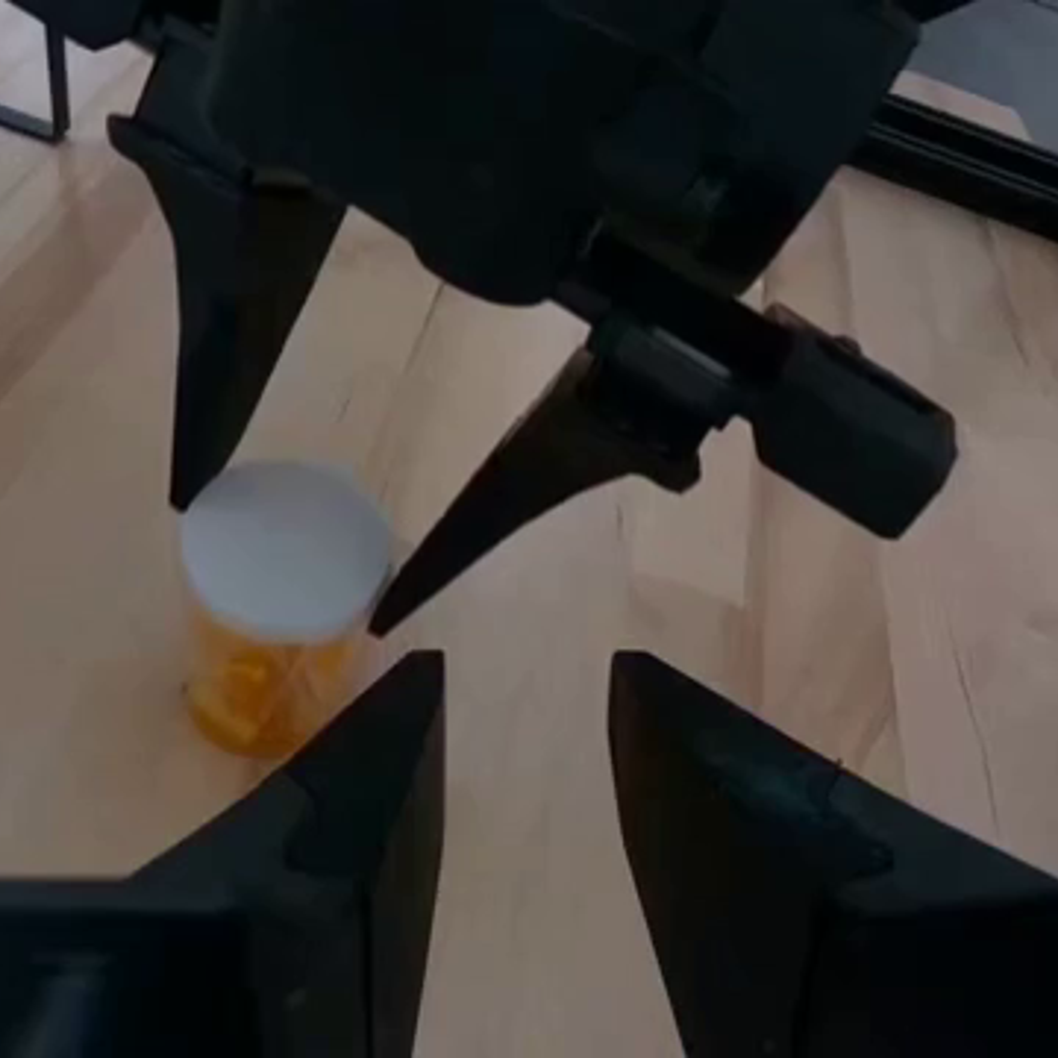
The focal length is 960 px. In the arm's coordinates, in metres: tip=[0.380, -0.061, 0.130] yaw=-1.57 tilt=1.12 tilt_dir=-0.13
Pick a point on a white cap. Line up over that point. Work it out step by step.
White cap: pixel (286, 542)
Spot straight below the gripper: (343, 1036)
Gap right in the image ≈ -0.030 m
Gap up in the image ≈ 0.076 m
Image right, in the arm's axes = (cos(yaw), sin(yaw)) = (cos(-1.57), sin(-1.57)) = (0.001, -1.000)
Image up, in the arm's axes = (-sin(yaw), cos(yaw)) = (1.000, 0.001)
Move = gap right · image right + gap up · image up = -0.030 · (0.001, -1.000) + 0.076 · (1.000, 0.001) = (0.076, 0.030) m
Goal = tip + move = (0.380, -0.061) + (0.076, 0.030) = (0.456, -0.031) m
Distance to move = √(0.076² + 0.030²) = 0.082 m
Lined up to begin with (within 0.02 m)? 0.082 ≥ 0.02, so no
